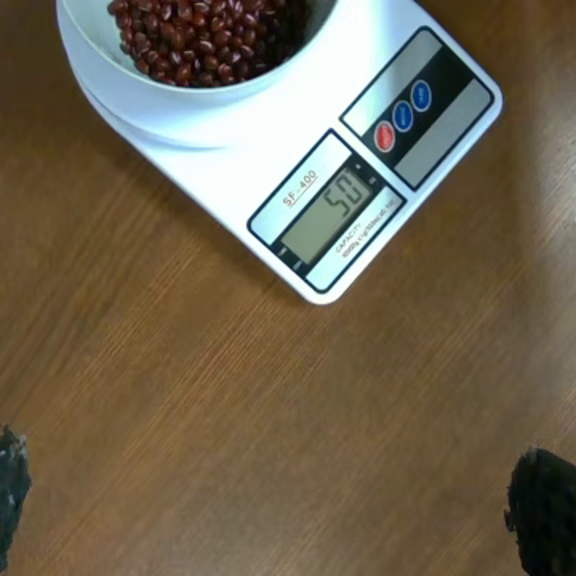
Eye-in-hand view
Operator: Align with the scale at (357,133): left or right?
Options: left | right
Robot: right
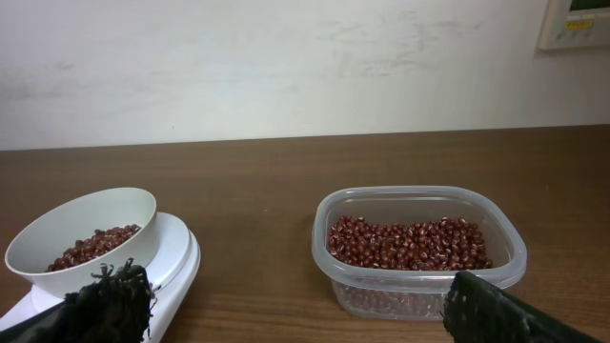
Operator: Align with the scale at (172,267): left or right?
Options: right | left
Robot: left
